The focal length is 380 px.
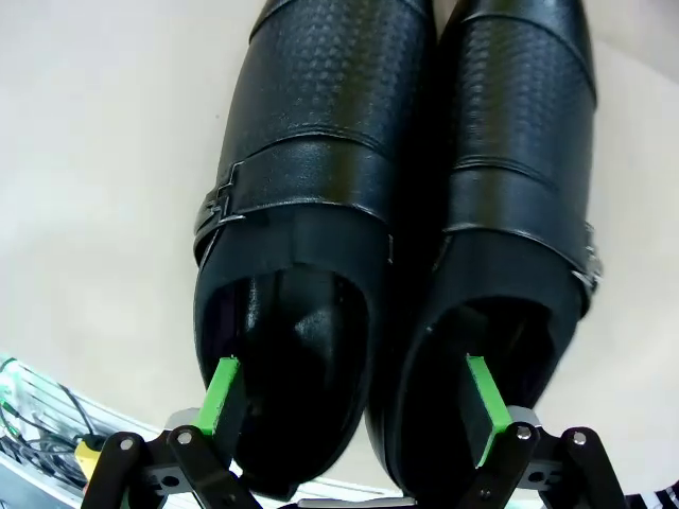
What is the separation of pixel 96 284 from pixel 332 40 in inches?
8.40

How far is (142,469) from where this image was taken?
80 mm

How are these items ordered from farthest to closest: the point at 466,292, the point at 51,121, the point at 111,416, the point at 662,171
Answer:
the point at 111,416 → the point at 51,121 → the point at 662,171 → the point at 466,292

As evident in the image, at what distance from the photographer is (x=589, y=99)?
12.2 centimetres

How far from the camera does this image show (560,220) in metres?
0.10

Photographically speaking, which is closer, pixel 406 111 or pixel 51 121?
pixel 406 111

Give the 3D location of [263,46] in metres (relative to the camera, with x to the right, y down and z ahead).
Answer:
(-0.029, -0.081, 0.126)

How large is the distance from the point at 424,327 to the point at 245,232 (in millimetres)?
59

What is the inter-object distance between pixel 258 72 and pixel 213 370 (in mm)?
106

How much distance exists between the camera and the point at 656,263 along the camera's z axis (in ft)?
0.59

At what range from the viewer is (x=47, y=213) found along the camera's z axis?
21.1cm

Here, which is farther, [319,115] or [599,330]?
[599,330]

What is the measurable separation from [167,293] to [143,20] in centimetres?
16.5

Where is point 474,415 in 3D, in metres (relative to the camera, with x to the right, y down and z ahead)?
(0.039, 0.044, 0.101)

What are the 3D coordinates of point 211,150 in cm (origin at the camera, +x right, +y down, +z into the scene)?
(-6.8, -5.9, 18.9)

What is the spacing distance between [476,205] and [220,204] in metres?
0.08

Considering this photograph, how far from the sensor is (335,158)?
0.345 feet

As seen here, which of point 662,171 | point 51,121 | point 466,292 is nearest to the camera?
point 466,292

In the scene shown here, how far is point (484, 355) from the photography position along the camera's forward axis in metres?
0.11

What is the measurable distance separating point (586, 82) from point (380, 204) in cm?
10.4

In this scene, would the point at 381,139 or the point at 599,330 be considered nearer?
the point at 381,139

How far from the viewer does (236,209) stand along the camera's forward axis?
0.11 meters

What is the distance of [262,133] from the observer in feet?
0.38
